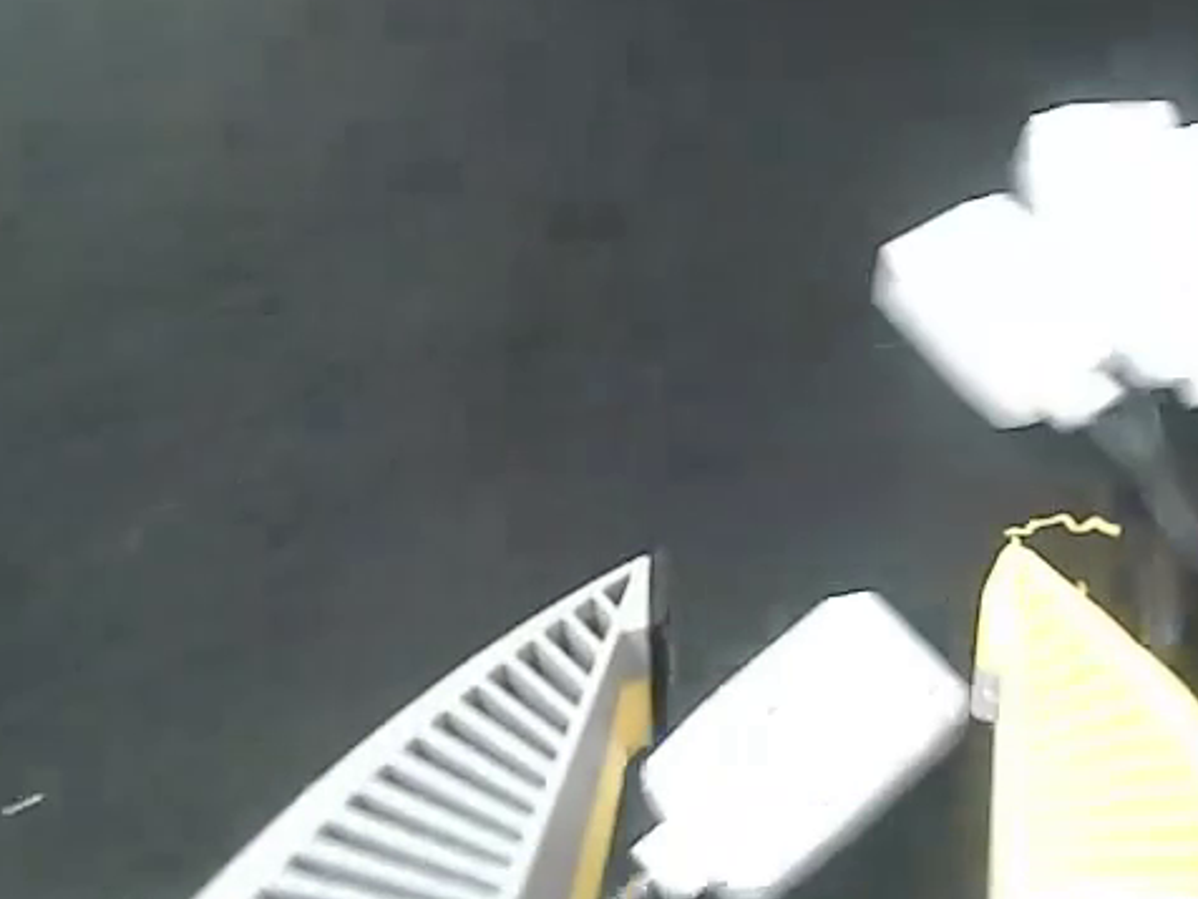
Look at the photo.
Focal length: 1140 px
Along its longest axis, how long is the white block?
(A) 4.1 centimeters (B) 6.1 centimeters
B
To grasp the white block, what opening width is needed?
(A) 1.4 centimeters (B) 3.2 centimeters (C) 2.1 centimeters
B
